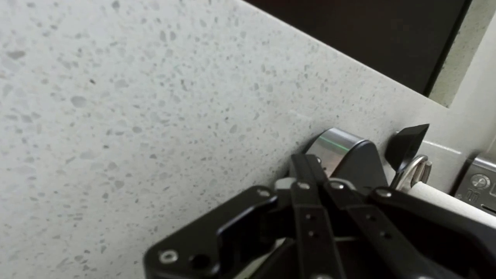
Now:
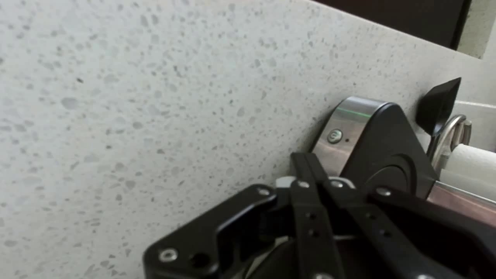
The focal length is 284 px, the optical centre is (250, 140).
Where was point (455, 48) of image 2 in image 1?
[428, 95]
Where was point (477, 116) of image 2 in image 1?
[438, 157]
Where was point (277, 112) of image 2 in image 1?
[265, 134]
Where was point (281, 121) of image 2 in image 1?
[268, 142]
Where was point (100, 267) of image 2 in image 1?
[74, 261]
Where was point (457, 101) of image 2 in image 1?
[423, 142]
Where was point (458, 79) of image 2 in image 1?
[427, 125]
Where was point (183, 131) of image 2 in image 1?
[178, 140]
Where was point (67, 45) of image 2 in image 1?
[88, 48]
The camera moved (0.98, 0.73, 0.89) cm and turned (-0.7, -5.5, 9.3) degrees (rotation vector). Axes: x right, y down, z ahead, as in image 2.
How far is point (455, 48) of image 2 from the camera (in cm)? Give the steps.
In image 1: (428, 95)
Lens distortion: small
Without the rotation = (428, 95) rotated by (0.7, 5.5, -9.3) degrees = (458, 56)
Disparity in y = 56 − 48 = 8 px, too small to triangulate
Depth ≈ 41.6 cm
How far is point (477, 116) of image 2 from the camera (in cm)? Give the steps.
In image 1: (438, 157)
Lens distortion: small
Without the rotation = (438, 157) rotated by (0.7, 5.5, -9.3) degrees = (480, 119)
Disparity in x = 480 − 477 = 3 px, too small to triangulate
Depth ≈ 46.5 cm
